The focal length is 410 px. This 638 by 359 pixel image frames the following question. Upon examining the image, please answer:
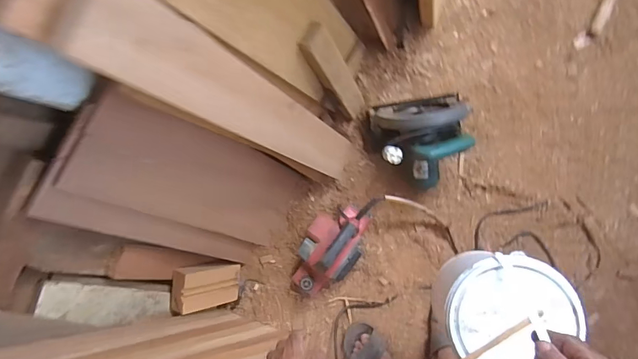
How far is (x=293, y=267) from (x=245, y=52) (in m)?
0.64

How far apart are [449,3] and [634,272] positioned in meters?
0.85

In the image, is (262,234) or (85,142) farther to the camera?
(262,234)

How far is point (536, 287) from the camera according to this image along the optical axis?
55.4 cm

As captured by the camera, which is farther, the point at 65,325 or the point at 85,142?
the point at 65,325

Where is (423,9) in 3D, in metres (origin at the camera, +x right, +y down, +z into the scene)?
(0.262, -0.427, 1.026)

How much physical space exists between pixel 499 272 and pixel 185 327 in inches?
30.38

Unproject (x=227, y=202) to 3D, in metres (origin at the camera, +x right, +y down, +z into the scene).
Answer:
(-0.229, 0.057, 1.020)

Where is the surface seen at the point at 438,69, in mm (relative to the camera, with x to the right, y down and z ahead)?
(326, -299, 1112)

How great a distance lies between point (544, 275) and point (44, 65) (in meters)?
0.85

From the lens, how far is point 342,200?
113.2 centimetres

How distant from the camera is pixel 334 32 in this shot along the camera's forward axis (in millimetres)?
955

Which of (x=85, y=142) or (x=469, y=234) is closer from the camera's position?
(x=85, y=142)

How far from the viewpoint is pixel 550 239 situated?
1079 mm

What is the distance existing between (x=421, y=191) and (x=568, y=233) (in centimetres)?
40.1

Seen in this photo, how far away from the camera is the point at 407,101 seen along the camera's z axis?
3.656 ft

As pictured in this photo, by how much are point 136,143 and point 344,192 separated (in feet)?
1.83

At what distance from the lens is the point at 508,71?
1.11m

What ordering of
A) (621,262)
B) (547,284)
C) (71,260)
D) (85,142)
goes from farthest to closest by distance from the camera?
(621,262)
(71,260)
(85,142)
(547,284)

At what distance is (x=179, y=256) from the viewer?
1.06m

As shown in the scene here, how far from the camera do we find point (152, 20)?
1.612ft

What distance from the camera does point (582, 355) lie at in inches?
16.66

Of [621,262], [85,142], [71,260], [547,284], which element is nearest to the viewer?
[547,284]
